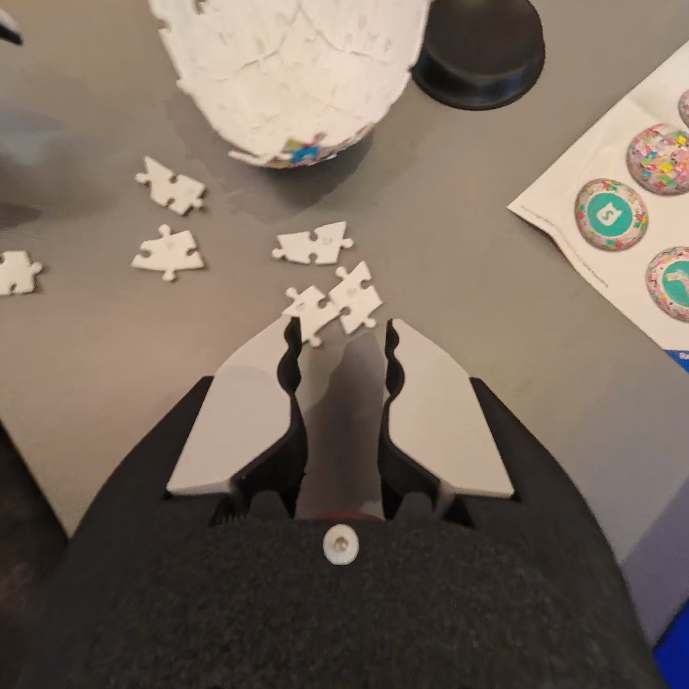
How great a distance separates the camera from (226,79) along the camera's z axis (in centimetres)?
16.2

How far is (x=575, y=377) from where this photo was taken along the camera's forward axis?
159 millimetres

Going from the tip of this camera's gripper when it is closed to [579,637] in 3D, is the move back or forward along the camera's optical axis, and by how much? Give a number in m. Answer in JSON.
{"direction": "back", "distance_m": 0.103}

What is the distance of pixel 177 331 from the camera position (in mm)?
166

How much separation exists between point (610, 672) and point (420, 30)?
22.0 cm

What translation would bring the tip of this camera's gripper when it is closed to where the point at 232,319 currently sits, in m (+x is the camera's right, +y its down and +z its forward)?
(-0.064, -0.004, 0.024)

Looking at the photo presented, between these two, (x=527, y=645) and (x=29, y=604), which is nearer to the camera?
(x=527, y=645)

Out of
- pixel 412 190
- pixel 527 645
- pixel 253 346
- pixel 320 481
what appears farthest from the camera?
pixel 412 190

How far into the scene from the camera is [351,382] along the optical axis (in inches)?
6.32

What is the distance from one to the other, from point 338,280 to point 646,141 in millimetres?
209

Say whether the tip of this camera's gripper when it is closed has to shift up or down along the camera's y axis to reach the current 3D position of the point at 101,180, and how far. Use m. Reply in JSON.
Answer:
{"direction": "up", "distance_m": 0.092}

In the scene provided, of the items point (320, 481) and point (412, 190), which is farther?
point (412, 190)

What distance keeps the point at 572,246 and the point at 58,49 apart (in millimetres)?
356

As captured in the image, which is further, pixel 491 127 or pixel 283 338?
pixel 491 127

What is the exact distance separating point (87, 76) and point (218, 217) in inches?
5.42

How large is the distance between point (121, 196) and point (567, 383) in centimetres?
28.5

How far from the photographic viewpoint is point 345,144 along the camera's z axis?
0.139 meters

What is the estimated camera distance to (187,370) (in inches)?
6.38

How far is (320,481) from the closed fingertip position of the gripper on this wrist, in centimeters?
8.4

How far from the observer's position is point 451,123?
0.184m

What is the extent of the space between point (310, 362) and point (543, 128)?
0.208 metres

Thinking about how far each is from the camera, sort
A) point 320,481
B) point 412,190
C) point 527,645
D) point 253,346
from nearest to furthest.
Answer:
point 527,645 → point 253,346 → point 320,481 → point 412,190

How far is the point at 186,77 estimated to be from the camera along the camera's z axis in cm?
14.4

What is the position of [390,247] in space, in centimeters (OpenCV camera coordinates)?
(2.7, -5.8, 17.2)

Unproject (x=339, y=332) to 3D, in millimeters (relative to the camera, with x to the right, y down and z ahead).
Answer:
(-3, -7, 165)

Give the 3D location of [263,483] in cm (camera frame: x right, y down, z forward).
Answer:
(-1.9, 3.2, 6.6)

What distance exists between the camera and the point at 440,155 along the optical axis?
7.13 inches
